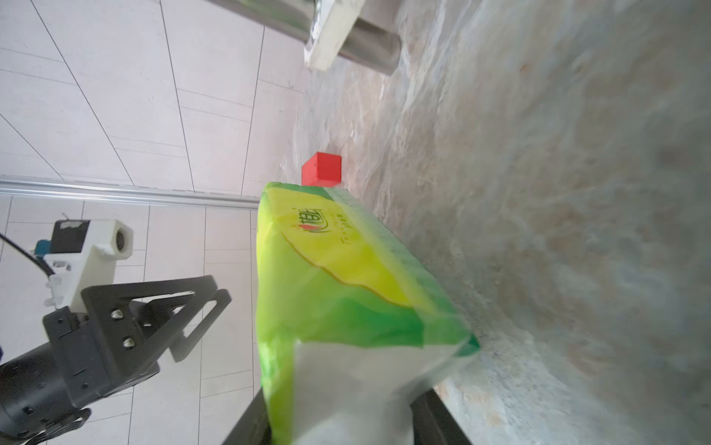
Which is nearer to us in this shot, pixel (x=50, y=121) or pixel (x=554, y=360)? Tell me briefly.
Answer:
pixel (x=554, y=360)
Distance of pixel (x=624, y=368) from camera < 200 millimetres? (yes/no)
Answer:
Yes
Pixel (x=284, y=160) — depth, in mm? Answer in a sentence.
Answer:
The camera is 559 millimetres from pixel (x=284, y=160).
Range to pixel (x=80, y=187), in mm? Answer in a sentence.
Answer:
Its depth is about 623 millimetres.
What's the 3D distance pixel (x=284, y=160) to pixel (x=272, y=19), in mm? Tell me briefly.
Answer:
About 412 millimetres, straight-line.
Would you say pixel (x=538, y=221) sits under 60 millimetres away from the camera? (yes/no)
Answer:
No
